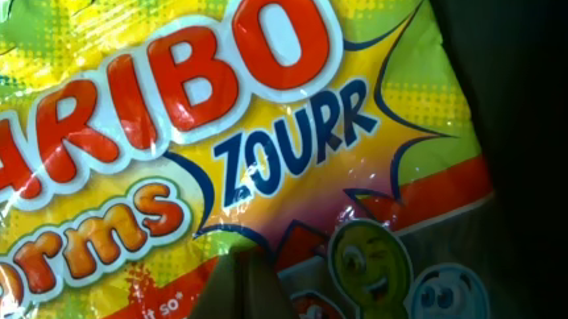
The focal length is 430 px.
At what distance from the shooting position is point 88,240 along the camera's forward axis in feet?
0.30

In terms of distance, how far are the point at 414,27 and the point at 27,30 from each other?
8.3 centimetres

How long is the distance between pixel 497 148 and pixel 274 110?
0.05 metres

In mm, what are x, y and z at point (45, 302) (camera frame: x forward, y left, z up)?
(93, 54, -32)

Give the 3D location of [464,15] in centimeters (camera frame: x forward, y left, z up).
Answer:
(9.2, -3.7, 3.0)

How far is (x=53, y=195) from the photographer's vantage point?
0.09 meters

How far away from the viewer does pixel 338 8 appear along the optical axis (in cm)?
8.8

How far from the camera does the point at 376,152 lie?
0.306ft

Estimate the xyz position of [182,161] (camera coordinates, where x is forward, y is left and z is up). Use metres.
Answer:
(0.091, 0.022, 0.000)

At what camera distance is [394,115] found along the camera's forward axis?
92mm

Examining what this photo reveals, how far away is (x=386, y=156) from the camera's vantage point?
0.09 metres

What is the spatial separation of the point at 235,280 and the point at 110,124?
42 millimetres

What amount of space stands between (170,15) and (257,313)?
62mm

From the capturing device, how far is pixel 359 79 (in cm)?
9.0

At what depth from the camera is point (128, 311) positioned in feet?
0.31

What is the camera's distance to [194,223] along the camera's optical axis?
93mm
